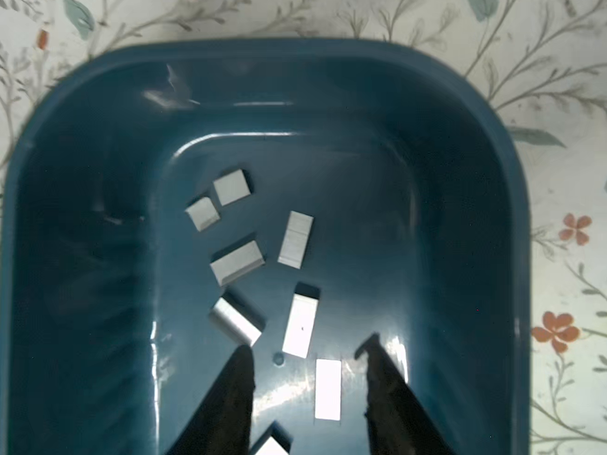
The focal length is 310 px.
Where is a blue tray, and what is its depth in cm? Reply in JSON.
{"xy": [362, 136], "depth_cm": 15.6}
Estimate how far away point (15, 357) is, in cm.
10.6
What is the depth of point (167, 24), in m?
0.168
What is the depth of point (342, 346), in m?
0.156
